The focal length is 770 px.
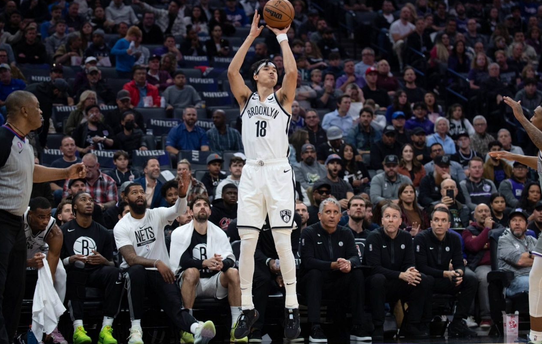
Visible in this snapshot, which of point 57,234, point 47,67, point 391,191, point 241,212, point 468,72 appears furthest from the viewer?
point 468,72

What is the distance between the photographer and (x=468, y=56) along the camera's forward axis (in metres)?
16.4

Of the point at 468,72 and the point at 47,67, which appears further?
the point at 468,72

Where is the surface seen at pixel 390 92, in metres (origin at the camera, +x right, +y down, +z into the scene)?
(2.33, -1.56, 14.98)

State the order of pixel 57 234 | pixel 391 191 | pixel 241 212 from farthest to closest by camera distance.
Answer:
pixel 391 191
pixel 57 234
pixel 241 212

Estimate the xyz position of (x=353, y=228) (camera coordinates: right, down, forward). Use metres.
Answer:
(1.05, 0.72, 9.71)

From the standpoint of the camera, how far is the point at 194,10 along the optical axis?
15.9 metres

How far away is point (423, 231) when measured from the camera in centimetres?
933

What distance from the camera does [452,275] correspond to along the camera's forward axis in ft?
29.3

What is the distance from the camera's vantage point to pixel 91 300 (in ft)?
27.9

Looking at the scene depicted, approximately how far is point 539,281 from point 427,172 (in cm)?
570

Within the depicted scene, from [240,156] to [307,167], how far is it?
50.9 inches

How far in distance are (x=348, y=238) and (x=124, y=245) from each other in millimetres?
2526

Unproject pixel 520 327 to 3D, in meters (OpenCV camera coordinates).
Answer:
(3.06, 1.91, 9.40)

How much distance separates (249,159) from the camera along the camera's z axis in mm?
6447

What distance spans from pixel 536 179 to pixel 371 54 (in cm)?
478

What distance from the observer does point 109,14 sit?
15341 mm

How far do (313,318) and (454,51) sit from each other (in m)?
9.86

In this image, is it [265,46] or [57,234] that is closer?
[57,234]

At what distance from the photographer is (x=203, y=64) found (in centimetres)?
1501

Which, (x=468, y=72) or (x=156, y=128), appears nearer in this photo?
(x=156, y=128)

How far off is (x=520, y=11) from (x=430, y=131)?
721 centimetres

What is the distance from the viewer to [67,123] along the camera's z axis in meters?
11.8
